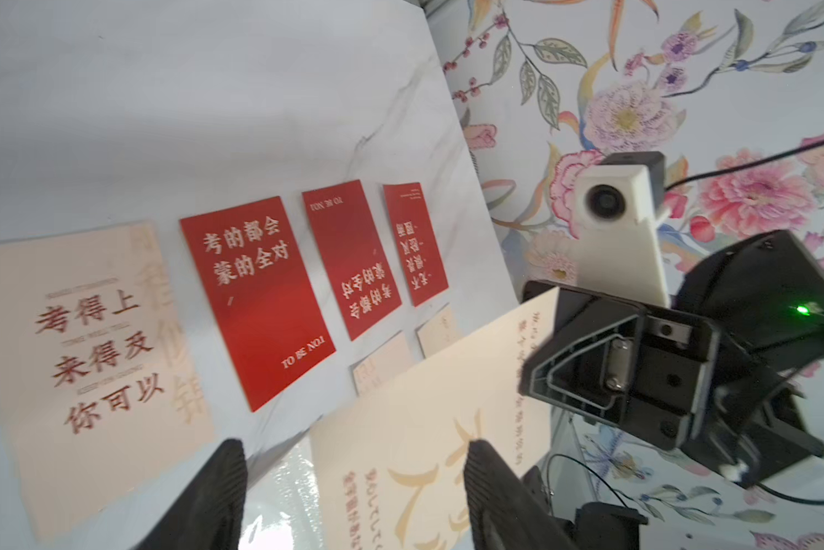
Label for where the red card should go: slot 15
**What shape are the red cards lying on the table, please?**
The red cards are rectangular.

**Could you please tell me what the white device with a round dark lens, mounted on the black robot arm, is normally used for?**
It looks like a camera, which is normally used for capturing images or video.

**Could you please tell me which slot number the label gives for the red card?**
Slot 15

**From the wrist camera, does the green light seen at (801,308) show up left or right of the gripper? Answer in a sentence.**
For alignment with the green light seen at (801,308), the direction of travel is right.

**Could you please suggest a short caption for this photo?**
Robot gripper above printed cards

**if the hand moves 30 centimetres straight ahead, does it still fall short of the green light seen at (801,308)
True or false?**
False

